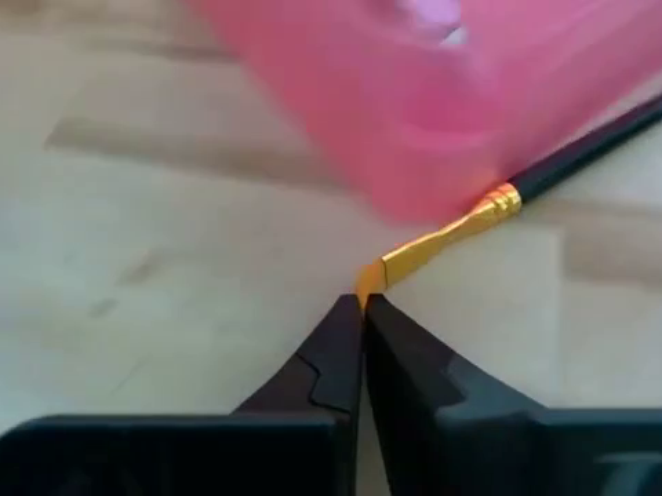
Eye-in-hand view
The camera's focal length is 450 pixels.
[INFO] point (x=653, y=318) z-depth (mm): 112
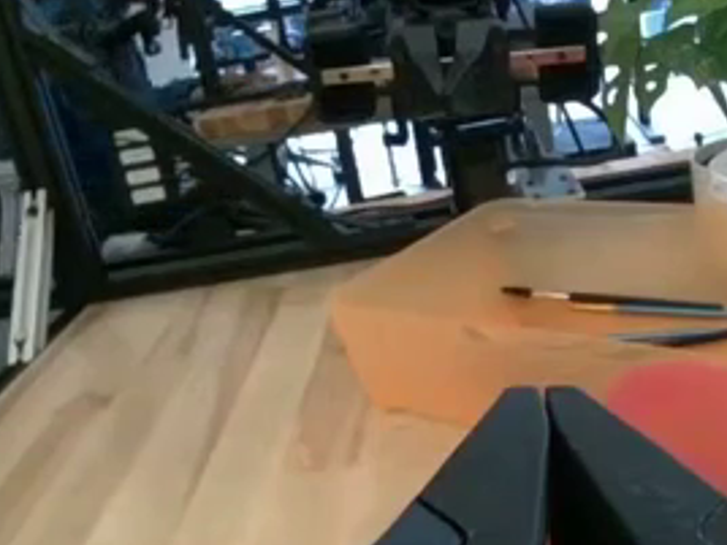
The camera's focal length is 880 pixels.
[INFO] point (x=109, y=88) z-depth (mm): 748
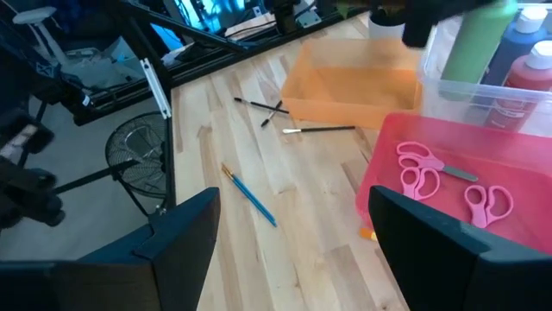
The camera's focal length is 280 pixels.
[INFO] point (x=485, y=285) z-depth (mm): 57
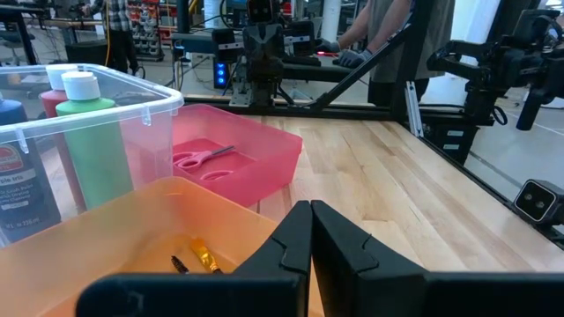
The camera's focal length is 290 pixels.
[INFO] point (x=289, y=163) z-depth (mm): 414
